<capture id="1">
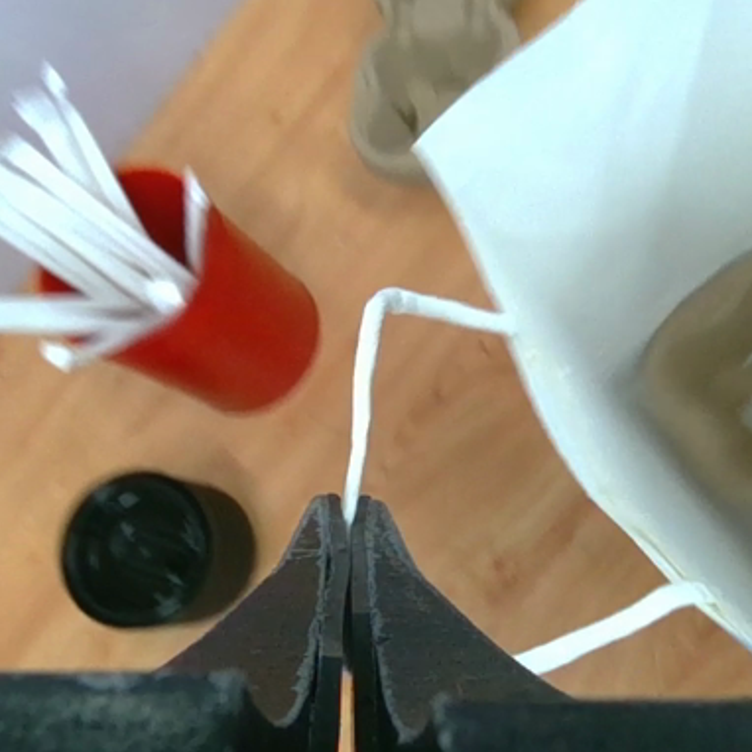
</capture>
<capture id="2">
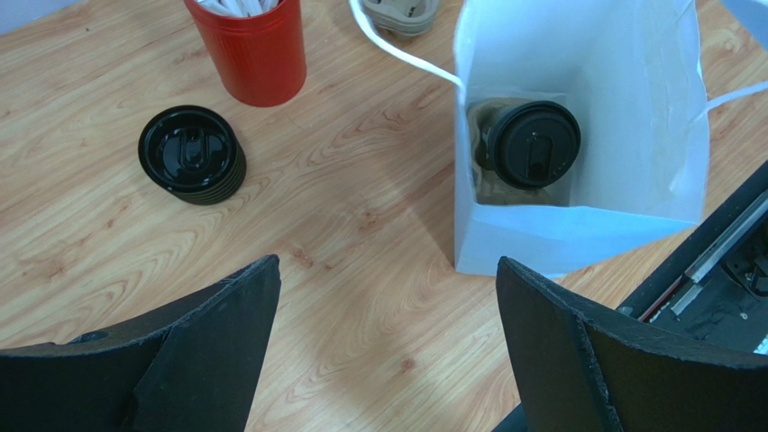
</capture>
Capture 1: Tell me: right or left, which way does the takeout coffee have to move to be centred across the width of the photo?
Right
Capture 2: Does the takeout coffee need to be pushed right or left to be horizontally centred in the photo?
Left
